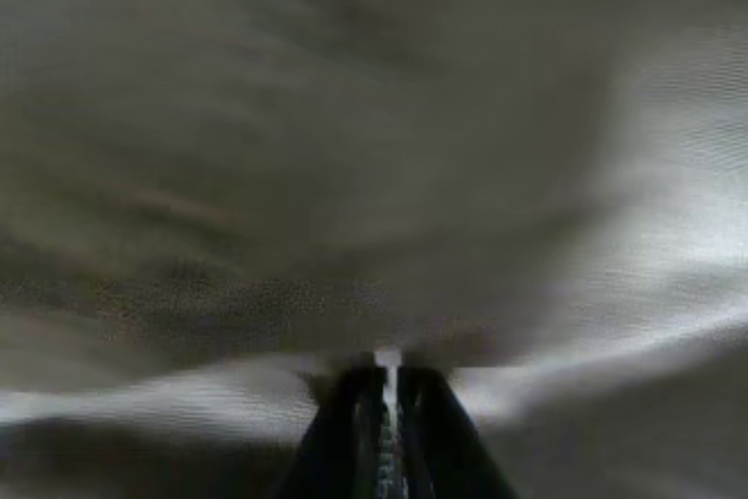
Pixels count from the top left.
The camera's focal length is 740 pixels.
### Is the robot's tool lined up with the grey cloth at column 572, row 75, allowing 3 centimetres of error? Yes or no?
no

### Please estimate how far the grey cloth at column 572, row 75 lies ahead of the gripper tips along its pointing axis.
~1.4 centimetres

